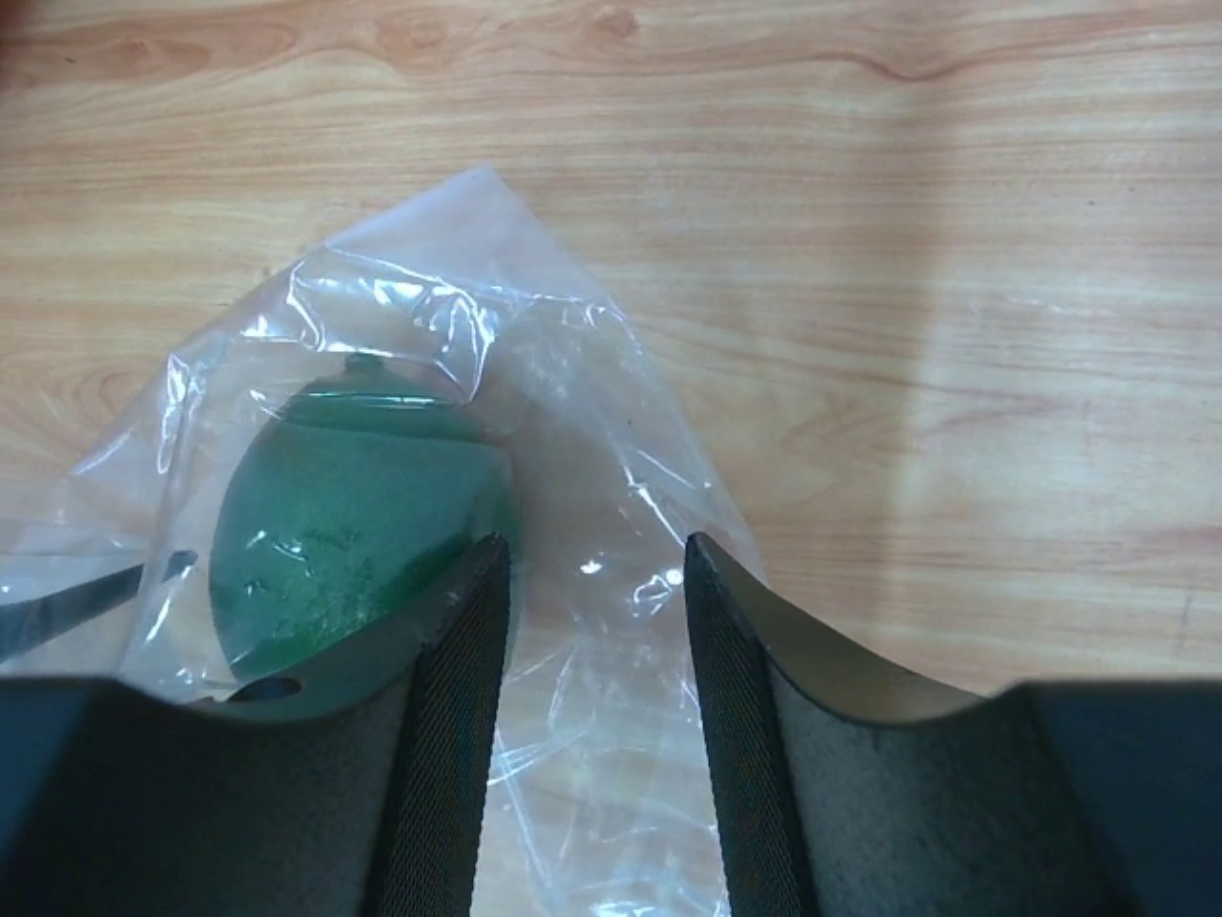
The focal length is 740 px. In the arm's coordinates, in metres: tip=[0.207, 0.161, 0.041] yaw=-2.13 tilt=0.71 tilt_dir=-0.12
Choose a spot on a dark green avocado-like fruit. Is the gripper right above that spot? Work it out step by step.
Dark green avocado-like fruit: at (371, 482)
Spot straight below the gripper: (639, 515)
Offset right in the image ≈ -0.041 m
Offset up in the image ≈ 0.015 m
Image right, in the arm's axes = (cos(yaw), sin(yaw)) = (cos(-2.13), sin(-2.13)) = (-0.531, -0.848)
Image up, in the arm's axes = (-sin(yaw), cos(yaw)) = (0.848, -0.531)
Move = offset right × image right + offset up × image up = -0.041 × (-0.531, -0.848) + 0.015 × (0.848, -0.531) = (0.034, 0.027) m
Goal = tip + move = (0.207, 0.161) + (0.034, 0.027) = (0.241, 0.188) m
Distance to move = √(0.034² + 0.027²) = 0.043 m
Lined up (within 0.02 m)? 0.043 ≥ 0.02, so no
